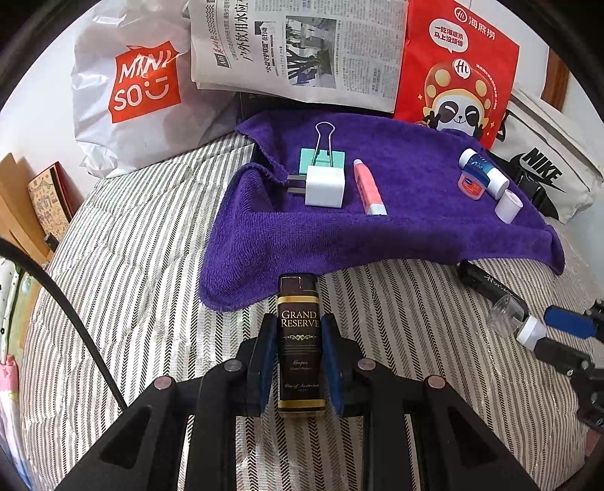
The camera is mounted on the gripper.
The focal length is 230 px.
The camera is 121 mm above the bed.
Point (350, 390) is 40 mm above the bed.
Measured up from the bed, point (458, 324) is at 0 mm.
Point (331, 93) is 65 mm above the bed.
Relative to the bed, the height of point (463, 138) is 39 mm.
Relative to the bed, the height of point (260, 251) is 26 mm.
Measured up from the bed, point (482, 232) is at 34 mm.
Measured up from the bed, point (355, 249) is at 17 mm.
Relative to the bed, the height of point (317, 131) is 17 mm.
